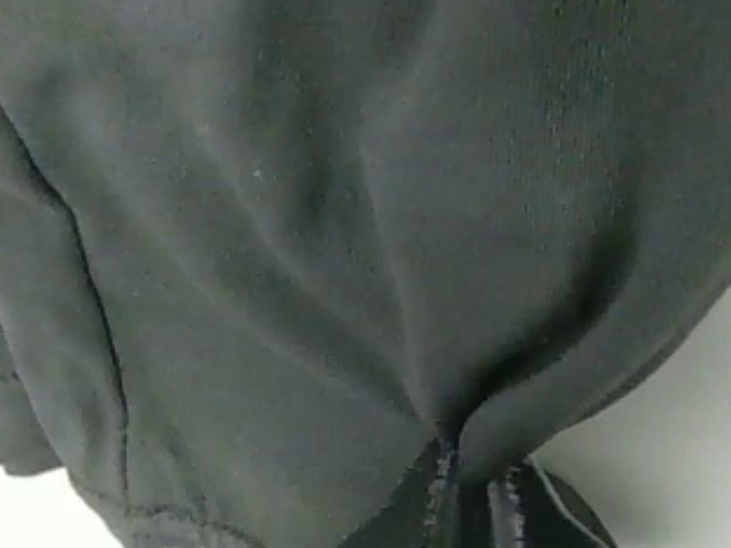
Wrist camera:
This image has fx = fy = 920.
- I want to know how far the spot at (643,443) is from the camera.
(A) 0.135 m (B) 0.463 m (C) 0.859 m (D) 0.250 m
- A
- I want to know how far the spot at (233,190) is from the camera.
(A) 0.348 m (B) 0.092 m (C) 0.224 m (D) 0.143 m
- D
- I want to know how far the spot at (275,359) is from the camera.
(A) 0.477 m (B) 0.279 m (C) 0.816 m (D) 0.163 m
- D
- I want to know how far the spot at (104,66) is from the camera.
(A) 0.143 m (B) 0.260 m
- A
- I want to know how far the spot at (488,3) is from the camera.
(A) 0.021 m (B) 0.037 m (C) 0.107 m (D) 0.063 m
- C
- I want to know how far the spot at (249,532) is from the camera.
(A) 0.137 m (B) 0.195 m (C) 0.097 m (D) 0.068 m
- B
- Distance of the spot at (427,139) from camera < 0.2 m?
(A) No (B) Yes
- B
